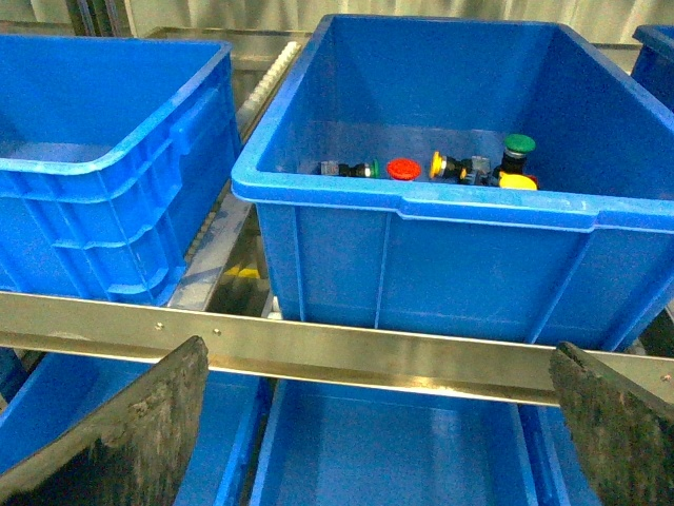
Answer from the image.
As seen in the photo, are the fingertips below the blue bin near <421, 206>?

yep

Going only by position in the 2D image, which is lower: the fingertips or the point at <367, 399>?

the point at <367, 399>

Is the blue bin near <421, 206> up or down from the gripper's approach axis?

down

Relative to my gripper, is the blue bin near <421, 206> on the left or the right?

right

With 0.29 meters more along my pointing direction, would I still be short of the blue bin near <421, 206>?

nope

